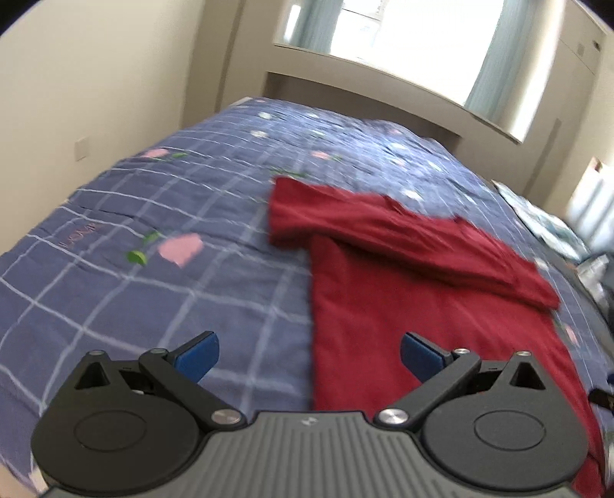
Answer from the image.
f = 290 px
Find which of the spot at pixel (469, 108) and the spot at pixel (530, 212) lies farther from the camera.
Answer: the spot at pixel (469, 108)
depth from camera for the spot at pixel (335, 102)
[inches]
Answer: ~66.9 in
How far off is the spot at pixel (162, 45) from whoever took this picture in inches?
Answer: ~40.7 in
